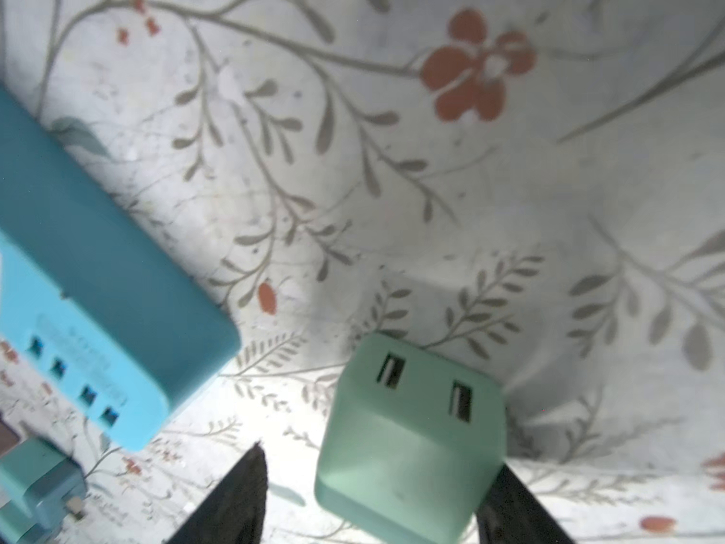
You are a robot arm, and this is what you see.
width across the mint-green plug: 40 mm
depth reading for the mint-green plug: 75 mm
